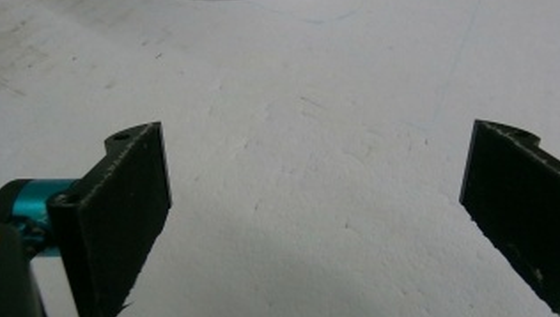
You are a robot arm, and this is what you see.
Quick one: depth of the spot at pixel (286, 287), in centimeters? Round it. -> approx. 14 cm
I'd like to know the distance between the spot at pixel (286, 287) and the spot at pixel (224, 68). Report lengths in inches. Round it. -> approx. 5 in
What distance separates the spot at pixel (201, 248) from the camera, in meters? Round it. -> approx. 0.14 m
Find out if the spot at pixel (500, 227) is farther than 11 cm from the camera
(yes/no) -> no
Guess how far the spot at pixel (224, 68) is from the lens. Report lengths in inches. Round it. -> approx. 8 in
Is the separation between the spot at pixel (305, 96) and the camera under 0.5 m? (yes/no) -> yes
